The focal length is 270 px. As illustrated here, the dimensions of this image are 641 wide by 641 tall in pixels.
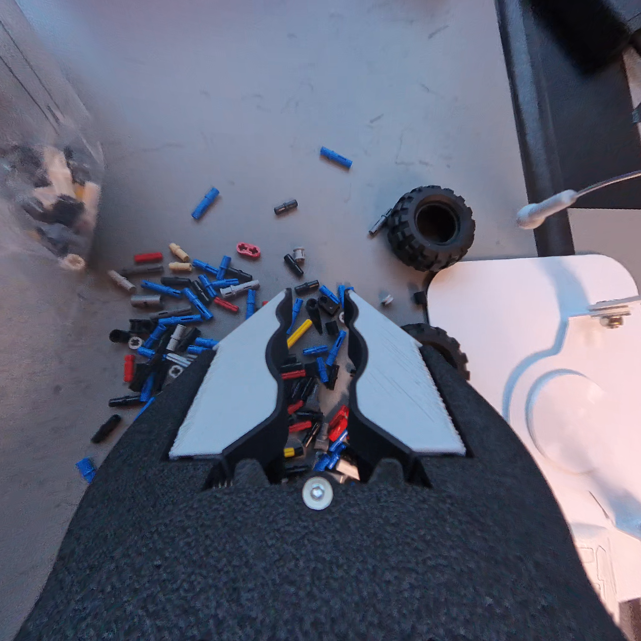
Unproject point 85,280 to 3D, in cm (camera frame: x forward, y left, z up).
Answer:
(16.3, 14.2, 2.4)

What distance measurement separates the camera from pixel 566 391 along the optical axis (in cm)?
17.6

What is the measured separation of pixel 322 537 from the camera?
0.151 ft

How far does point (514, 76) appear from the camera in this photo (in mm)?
224

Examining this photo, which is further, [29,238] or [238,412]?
[29,238]

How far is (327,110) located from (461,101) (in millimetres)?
110

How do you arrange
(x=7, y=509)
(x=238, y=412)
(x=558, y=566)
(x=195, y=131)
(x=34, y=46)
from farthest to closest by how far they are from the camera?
(x=195, y=131) → (x=7, y=509) → (x=34, y=46) → (x=238, y=412) → (x=558, y=566)

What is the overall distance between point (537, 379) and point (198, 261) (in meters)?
0.234

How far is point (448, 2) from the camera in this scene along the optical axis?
0.227 metres

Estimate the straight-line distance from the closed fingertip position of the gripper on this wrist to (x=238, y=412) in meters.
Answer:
0.092

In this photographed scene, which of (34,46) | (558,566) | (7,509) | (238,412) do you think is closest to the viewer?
(558,566)

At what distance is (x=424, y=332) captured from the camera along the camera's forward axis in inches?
6.13

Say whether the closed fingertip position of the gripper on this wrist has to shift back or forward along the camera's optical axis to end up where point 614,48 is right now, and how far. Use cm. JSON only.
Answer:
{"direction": "forward", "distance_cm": 6.8}

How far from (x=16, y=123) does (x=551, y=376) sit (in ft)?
0.970

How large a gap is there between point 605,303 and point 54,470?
1.095ft

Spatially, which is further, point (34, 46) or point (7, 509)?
point (7, 509)

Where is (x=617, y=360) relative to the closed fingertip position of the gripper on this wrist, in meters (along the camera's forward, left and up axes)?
(0.038, -0.210, -0.043)

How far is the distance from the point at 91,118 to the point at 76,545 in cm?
24.2

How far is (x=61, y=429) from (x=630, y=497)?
0.352 m

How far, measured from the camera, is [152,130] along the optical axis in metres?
0.181

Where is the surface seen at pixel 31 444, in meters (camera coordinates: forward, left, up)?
(0.147, 0.158, -0.068)

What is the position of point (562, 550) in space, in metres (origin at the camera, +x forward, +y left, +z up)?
(0.048, -0.043, -0.041)

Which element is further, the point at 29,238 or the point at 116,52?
the point at 116,52

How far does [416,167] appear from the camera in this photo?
20.2 cm

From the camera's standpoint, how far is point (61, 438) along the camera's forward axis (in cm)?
14.9

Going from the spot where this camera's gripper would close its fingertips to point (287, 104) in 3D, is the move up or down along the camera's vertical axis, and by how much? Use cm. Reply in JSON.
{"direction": "up", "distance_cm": 14.3}

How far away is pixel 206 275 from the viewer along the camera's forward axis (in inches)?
6.77
